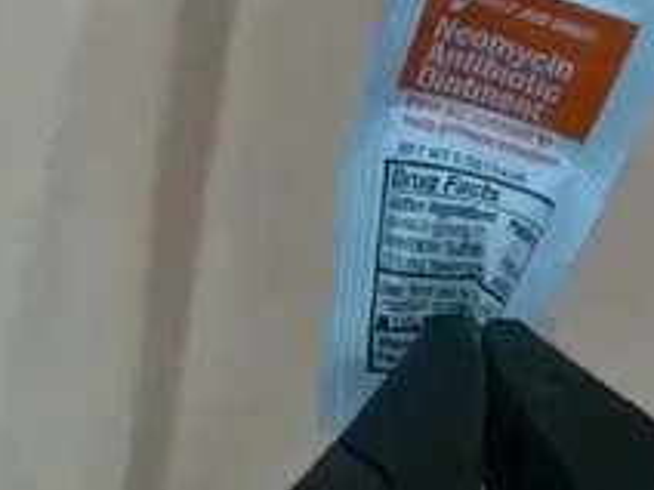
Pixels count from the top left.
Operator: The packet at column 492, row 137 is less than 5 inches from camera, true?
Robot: yes
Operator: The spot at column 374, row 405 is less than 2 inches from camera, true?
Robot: no
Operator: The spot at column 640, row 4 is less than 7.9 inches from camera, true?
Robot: yes
